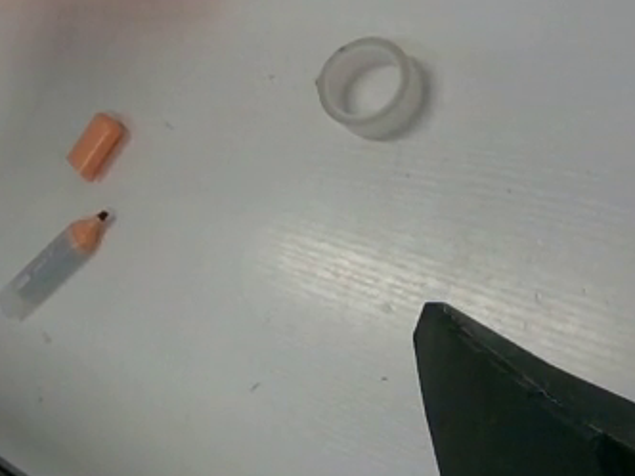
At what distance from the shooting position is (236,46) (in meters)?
0.459

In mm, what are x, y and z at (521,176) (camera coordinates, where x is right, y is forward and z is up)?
(93, 360, 29)

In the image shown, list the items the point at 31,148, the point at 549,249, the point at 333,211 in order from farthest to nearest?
the point at 31,148, the point at 333,211, the point at 549,249

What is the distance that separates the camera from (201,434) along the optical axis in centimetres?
40.5

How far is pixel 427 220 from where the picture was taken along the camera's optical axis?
14.77 inches

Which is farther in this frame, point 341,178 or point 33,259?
point 33,259

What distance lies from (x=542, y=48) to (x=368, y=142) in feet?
0.312

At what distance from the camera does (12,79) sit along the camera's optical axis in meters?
0.556

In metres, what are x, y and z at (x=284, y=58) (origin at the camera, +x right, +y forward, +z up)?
(-0.020, 0.440, 0.106)

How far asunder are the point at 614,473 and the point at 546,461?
0.63 inches

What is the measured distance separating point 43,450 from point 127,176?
18.1cm

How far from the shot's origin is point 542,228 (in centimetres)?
35.0

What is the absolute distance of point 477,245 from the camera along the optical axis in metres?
0.361

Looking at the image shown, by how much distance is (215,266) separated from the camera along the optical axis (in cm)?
42.7

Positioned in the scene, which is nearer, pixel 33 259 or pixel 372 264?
pixel 372 264

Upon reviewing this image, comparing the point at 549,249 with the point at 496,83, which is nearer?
the point at 549,249

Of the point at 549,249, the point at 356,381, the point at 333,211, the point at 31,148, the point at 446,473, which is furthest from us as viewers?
the point at 31,148

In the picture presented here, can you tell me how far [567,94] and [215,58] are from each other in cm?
21.2

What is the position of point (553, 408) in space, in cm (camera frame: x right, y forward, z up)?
(2.8, 9.4, -2.0)

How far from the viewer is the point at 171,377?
423mm

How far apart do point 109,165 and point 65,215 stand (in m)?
0.047

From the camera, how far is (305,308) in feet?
1.293

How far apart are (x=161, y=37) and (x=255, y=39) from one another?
77 mm
